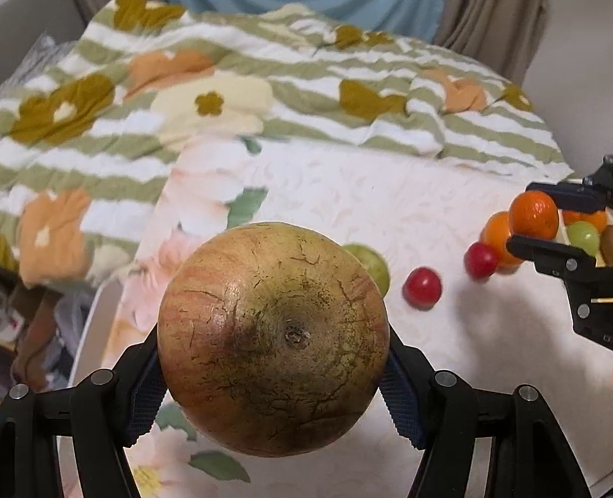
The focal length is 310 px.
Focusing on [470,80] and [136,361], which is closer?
[136,361]

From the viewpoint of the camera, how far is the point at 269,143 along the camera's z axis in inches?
13.05

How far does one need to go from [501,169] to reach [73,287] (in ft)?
3.140

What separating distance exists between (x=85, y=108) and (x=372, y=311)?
2.954 feet

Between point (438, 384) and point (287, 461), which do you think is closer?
point (438, 384)

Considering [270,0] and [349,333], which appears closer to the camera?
[349,333]

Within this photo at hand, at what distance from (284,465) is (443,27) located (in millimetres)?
1600

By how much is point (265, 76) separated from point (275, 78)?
36 millimetres

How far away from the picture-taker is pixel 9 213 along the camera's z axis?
0.459 m

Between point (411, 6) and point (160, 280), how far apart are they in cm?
156.3

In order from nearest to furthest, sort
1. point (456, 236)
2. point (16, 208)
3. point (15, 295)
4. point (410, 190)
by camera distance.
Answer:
point (456, 236) < point (410, 190) < point (16, 208) < point (15, 295)

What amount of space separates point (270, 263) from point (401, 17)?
1.591 meters

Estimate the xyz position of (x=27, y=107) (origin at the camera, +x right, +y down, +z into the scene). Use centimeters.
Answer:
(-72.3, -36.9, 49.9)

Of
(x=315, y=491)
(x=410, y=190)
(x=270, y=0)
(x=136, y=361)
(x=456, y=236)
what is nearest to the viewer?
(x=136, y=361)

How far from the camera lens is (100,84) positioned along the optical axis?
2.000ft

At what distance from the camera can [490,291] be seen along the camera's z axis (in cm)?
26.2

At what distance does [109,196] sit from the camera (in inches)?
19.64

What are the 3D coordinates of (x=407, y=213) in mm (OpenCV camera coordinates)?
(102, -34, 298)

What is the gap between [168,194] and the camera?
0.919 feet

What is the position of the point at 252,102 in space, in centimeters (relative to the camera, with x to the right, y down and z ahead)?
(-11.5, -32.7, 63.0)

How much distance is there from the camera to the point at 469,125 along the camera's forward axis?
73.4cm

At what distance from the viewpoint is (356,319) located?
0.263 feet

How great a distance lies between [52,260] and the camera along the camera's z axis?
1.450 ft
